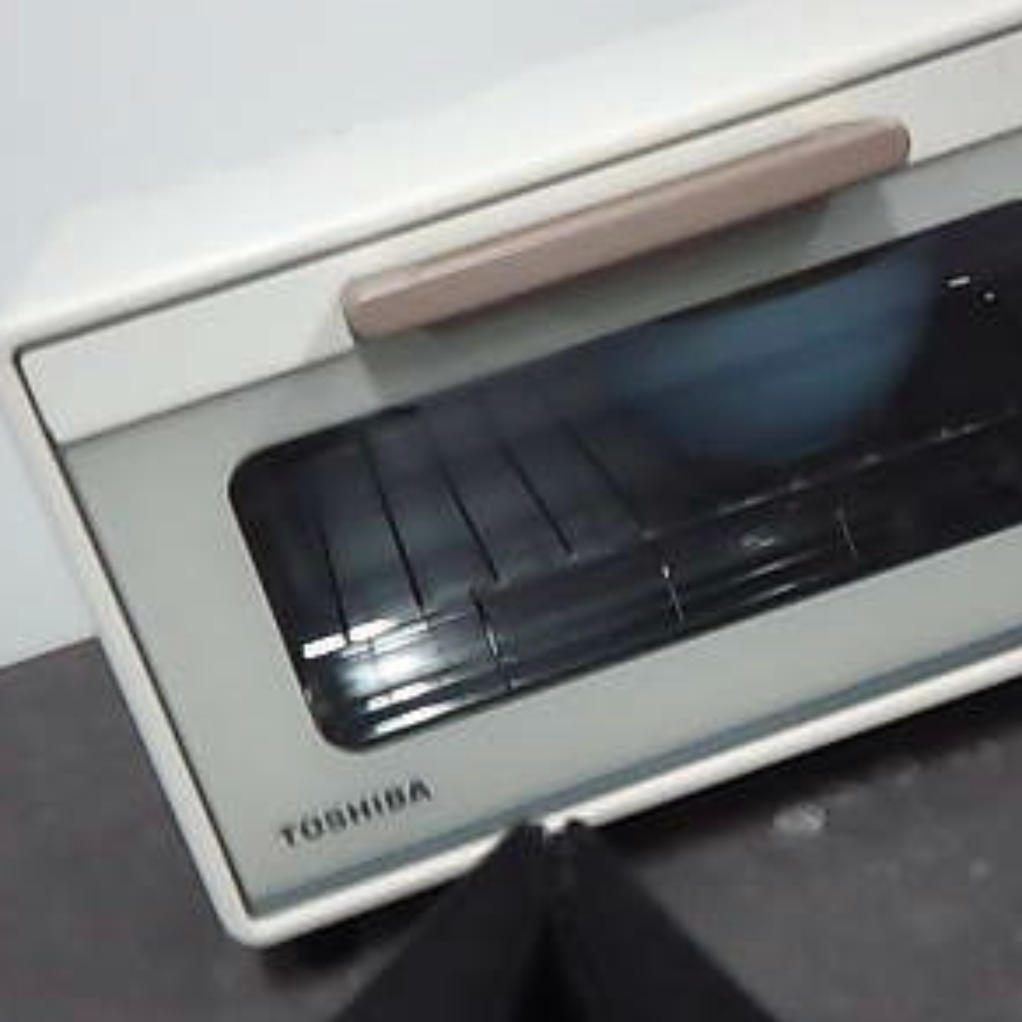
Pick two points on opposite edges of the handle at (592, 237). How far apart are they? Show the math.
Physical span ≈ 13.5 cm
Opposite edges: (347, 317), (909, 134)
Apparent span = √((909 − 347)² + (317 − 134)²) = 591 px
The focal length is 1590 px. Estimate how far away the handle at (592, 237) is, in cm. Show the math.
Depth = focal length × physical span / apparent span = 1590 × 13.5 / 591 = 36.3 cm
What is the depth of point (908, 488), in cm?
42.6
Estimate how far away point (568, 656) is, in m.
0.422
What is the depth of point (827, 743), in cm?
48.7
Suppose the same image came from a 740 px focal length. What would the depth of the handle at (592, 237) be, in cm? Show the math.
Depth = focal length × physical span / apparent span = 740 × 13.5 / 591 = 16.9 cm
